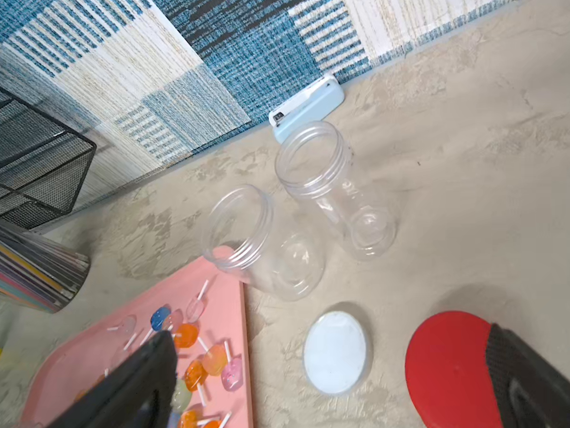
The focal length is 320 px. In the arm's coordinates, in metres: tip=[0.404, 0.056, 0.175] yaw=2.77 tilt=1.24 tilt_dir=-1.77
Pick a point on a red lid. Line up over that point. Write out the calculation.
Red lid: at (451, 376)
Going straight down, the gripper lands at: (438, 415)
Gap right in the picture ≈ 0.011 m
Gap up in the picture ≈ 0.017 m
Picture right, in the arm's axes = (cos(yaw), sin(yaw)) = (cos(2.77), sin(2.77)) = (-0.932, 0.363)
Picture up, in the arm's axes = (-sin(yaw), cos(yaw)) = (-0.363, -0.932)
Move = gap right × picture right + gap up × picture up = 0.011 × (-0.932, 0.363) + 0.017 × (-0.363, -0.932) = (-0.016, -0.012) m
Goal = tip + move = (0.404, 0.056) + (-0.016, -0.012) = (0.388, 0.044) m
Distance to move = √((-0.016)² + (-0.012)²) = 0.02000 m
Already lined up (within 0.02 m)? 0.02000 ≥ 0.02, so no
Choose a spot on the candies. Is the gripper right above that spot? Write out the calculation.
Candies: at (185, 336)
Going straight down, the gripper lands at: (438, 415)
Gap right in the picture ≈ -0.244 m
Gap up in the picture ≈ 0.075 m
Picture right, in the arm's axes = (cos(yaw), sin(yaw)) = (cos(2.77), sin(2.77)) = (-0.932, 0.363)
Picture up, in the arm's axes = (-sin(yaw), cos(yaw)) = (-0.363, -0.932)
Move = gap right × picture right + gap up × picture up = -0.244 × (-0.932, 0.363) + 0.075 × (-0.363, -0.932) = (0.200, -0.158) m
Goal = tip + move = (0.404, 0.056) + (0.200, -0.158) = (0.604, -0.102) m
Distance to move = √(0.200² + (-0.158)²) = 0.255 m
Lined up (within 0.02 m)? 0.255 ≥ 0.02, so no
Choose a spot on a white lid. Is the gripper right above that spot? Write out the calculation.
White lid: at (335, 353)
Going straight down, the gripper lands at: (438, 415)
Gap right in the picture ≈ -0.074 m
Gap up in the picture ≈ 0.042 m
Picture right, in the arm's axes = (cos(yaw), sin(yaw)) = (cos(2.77), sin(2.77)) = (-0.932, 0.363)
Picture up, in the arm's axes = (-sin(yaw), cos(yaw)) = (-0.363, -0.932)
Move = gap right × picture right + gap up × picture up = -0.074 × (-0.932, 0.363) + 0.042 × (-0.363, -0.932) = (0.054, -0.066) m
Goal = tip + move = (0.404, 0.056) + (0.054, -0.066) = (0.458, -0.010) m
Distance to move = √(0.054² + (-0.066)²) = 0.085 m
Lined up (within 0.02 m)? 0.085 ≥ 0.02, so no
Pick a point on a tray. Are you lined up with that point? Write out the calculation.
Tray: at (80, 362)
Going straight down, the gripper lands at: (438, 415)
Gap right in the picture ≈ -0.412 m
Gap up in the picture ≈ 0.069 m
Picture right, in the arm's axes = (cos(yaw), sin(yaw)) = (cos(2.77), sin(2.77)) = (-0.932, 0.363)
Picture up, in the arm's axes = (-sin(yaw), cos(yaw)) = (-0.363, -0.932)
Move = gap right × picture right + gap up × picture up = -0.412 × (-0.932, 0.363) + 0.069 × (-0.363, -0.932) = (0.359, -0.214) m
Goal = tip + move = (0.404, 0.056) + (0.359, -0.214) = (0.763, -0.158) m
Distance to move = √(0.359² + (-0.214)²) = 0.418 m
Lined up (within 0.02 m)? 0.418 ≥ 0.02, so no
